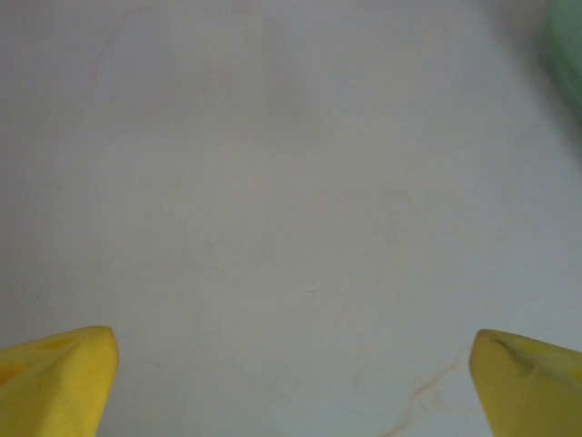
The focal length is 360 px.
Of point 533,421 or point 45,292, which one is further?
point 45,292

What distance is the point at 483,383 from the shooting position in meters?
0.089

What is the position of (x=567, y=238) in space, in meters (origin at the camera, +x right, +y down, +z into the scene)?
(0.141, 0.010, 0.179)

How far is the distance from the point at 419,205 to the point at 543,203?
6.7cm

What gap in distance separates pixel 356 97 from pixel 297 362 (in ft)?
0.492

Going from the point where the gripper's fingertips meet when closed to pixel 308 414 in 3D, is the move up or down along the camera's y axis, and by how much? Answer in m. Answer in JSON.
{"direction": "down", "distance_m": 0.045}

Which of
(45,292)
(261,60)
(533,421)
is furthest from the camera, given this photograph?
(261,60)

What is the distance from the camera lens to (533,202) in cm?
18.7

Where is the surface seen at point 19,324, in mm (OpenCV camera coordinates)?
(-116, 45, 151)

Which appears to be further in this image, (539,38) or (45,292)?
(539,38)

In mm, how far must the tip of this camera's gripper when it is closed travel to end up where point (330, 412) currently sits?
68

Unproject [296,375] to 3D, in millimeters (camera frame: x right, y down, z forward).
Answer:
(3, 65, 148)

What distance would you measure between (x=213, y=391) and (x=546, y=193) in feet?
0.636

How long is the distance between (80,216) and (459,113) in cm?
21.5

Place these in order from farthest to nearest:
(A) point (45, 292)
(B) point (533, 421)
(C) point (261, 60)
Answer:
1. (C) point (261, 60)
2. (A) point (45, 292)
3. (B) point (533, 421)

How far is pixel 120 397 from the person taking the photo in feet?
0.465

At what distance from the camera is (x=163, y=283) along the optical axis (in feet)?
0.530

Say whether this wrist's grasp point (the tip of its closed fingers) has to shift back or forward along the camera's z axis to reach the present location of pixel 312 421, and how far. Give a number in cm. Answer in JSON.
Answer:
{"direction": "forward", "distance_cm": 4.7}

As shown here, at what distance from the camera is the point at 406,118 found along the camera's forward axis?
0.677ft

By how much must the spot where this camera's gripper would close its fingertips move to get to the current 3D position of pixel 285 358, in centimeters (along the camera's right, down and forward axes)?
(-0.3, 2.5, 5.7)

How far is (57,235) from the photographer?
0.169m

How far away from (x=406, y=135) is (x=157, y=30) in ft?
0.558

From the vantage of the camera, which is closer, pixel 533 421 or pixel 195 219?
pixel 533 421

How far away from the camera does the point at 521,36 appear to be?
0.240 meters

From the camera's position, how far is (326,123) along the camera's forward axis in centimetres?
20.3

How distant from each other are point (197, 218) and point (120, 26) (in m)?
0.149

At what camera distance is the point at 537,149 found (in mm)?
201
